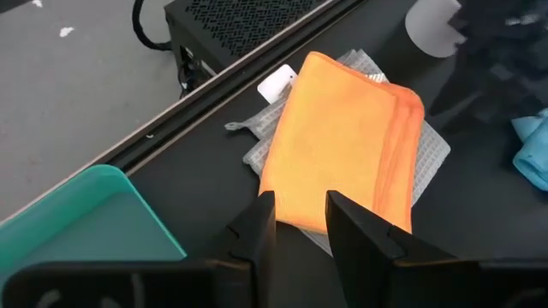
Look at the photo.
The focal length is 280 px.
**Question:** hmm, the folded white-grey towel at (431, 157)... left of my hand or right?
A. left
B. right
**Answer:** B

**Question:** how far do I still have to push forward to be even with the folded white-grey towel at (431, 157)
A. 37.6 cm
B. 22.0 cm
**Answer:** B

